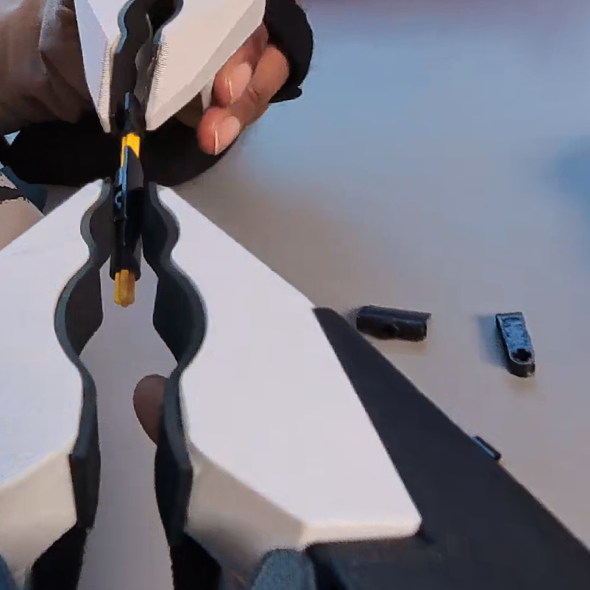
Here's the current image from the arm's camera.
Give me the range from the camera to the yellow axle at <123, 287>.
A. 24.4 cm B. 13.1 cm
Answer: B
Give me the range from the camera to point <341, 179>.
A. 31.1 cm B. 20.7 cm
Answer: A
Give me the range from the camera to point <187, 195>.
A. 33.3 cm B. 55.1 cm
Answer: A
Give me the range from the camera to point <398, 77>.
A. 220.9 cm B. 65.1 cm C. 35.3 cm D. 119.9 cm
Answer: C
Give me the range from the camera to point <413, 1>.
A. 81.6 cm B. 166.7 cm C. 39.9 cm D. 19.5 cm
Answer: C
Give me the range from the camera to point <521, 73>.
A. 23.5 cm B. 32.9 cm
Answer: B
